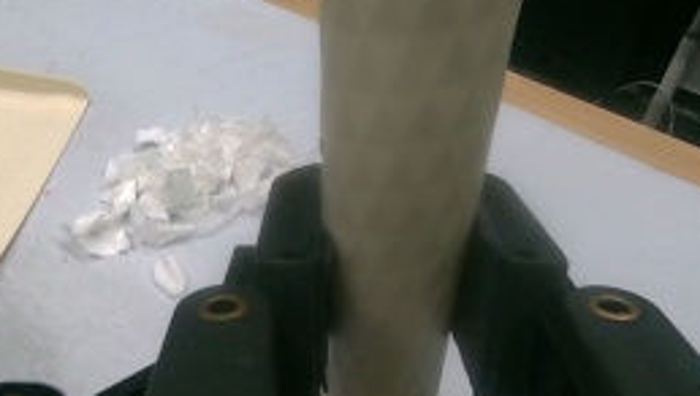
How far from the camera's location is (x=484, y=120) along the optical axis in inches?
2.94

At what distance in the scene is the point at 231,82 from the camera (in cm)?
46.6

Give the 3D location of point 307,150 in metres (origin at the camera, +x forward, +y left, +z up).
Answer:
(0.404, 0.029, 0.032)

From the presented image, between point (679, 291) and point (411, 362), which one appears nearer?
point (411, 362)

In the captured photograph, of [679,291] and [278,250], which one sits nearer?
[278,250]

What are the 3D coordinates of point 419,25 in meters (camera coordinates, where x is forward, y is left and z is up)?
(0.064, -0.007, 0.019)

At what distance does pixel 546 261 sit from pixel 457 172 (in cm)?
1.6

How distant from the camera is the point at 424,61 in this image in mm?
66

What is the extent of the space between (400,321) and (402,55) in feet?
0.139

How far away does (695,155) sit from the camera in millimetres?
483

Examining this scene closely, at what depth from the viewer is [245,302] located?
72 millimetres

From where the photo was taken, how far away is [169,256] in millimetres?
311

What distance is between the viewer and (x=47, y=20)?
0.519 metres

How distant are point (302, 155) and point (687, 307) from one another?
0.246 metres

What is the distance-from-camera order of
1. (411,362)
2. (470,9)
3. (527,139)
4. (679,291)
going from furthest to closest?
(527,139)
(679,291)
(411,362)
(470,9)

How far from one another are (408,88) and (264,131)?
335 mm

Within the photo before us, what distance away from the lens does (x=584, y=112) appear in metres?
0.519

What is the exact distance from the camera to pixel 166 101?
0.433 metres

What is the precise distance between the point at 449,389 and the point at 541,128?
260 millimetres

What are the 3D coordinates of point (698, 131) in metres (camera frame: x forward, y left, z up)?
(1.613, -0.947, 0.181)

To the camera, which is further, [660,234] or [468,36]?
[660,234]

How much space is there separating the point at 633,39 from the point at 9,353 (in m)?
1.768

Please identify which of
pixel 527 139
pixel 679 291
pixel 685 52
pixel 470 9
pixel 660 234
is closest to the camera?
pixel 470 9
